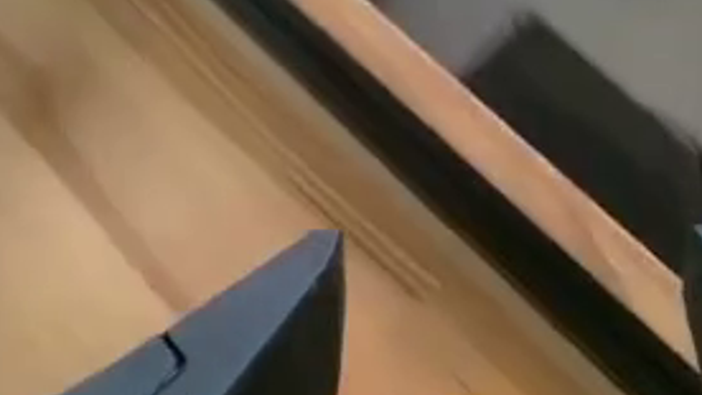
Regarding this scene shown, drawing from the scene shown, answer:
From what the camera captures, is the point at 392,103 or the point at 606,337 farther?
the point at 392,103

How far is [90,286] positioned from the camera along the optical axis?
1.100 ft

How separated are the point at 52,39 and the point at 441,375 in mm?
221

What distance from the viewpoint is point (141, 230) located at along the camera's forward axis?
339 millimetres

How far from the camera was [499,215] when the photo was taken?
0.31 metres

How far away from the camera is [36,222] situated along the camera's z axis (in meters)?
0.35

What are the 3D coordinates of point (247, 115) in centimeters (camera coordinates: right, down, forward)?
(-4.1, -3.4, 34.7)

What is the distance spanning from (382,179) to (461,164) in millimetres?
34

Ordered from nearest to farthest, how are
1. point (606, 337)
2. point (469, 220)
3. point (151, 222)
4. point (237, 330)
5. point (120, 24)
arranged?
point (237, 330) < point (606, 337) < point (469, 220) < point (151, 222) < point (120, 24)

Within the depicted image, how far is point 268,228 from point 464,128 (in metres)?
0.09

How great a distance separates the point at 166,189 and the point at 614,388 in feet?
0.62

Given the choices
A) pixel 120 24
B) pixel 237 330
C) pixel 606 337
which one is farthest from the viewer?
pixel 120 24

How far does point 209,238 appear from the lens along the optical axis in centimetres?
33.4

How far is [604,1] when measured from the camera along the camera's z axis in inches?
51.19

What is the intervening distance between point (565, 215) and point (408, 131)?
69 millimetres

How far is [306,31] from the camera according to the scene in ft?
1.12

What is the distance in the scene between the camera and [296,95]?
34.7 centimetres

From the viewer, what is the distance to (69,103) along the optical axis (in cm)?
36.1

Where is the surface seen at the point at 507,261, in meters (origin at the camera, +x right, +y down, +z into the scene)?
(0.059, 0.024, 0.310)

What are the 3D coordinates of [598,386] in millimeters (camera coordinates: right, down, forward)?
(89, 67, 295)

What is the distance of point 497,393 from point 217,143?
0.486 feet

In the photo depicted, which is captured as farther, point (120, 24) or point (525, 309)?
point (120, 24)

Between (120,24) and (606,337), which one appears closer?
(606,337)
